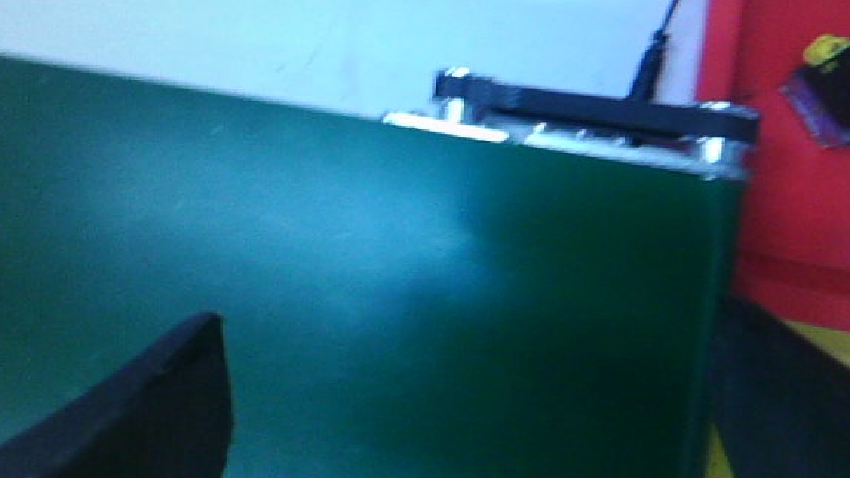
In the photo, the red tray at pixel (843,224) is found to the right of the gripper.
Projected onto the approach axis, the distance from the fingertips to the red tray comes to 18.6 cm.
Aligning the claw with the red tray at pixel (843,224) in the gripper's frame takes 15.6 cm to the right and 6.3 cm down.
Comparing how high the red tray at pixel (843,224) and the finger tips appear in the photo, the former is higher.
